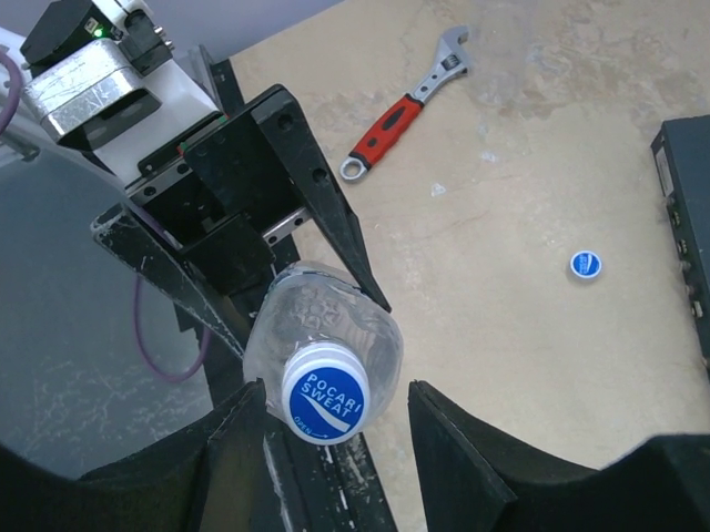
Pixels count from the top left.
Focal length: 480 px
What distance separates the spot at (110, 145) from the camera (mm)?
226 mm
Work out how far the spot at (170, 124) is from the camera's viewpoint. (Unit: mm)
233 mm
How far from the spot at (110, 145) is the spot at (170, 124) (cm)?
3.0 cm
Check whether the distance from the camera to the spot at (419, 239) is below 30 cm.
No
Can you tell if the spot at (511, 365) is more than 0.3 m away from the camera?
Yes
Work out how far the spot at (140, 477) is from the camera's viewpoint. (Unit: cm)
6.6 cm
